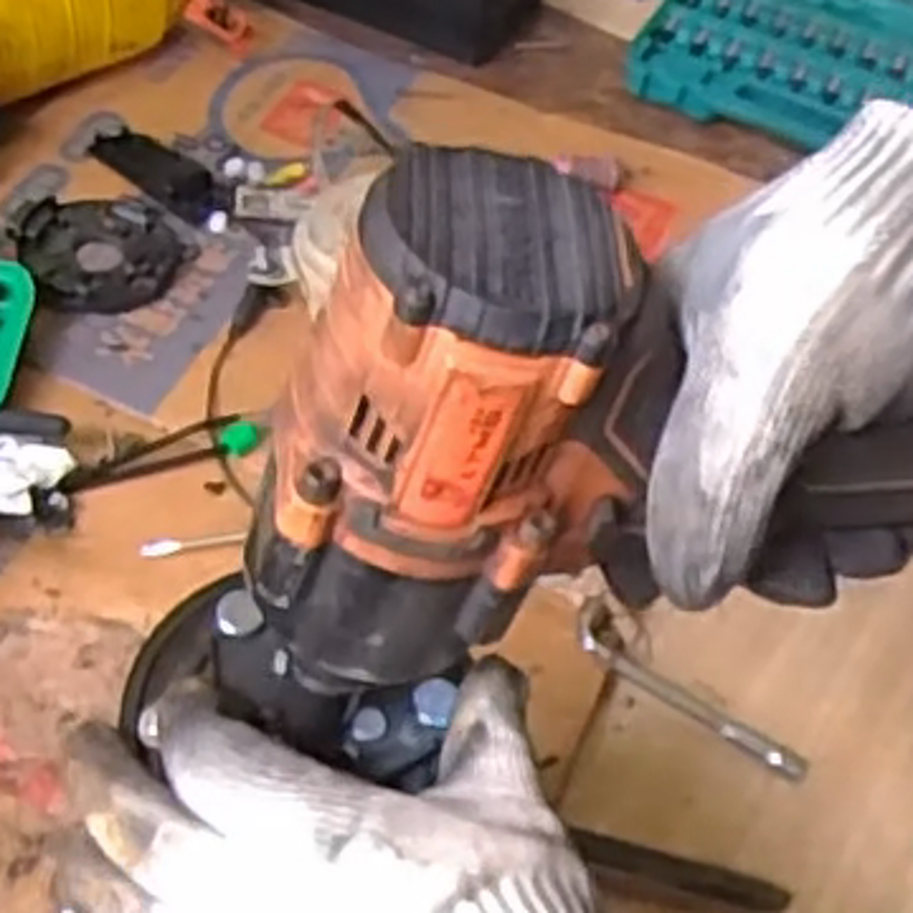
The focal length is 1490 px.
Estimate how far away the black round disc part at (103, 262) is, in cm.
85.4
